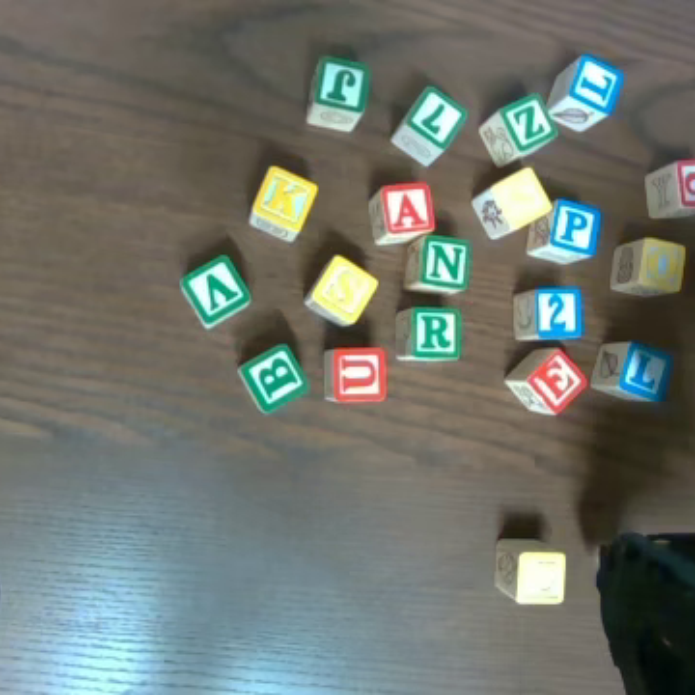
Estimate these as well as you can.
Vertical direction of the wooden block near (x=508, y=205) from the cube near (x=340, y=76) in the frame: down
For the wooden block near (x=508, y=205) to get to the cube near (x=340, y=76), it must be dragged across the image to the left.
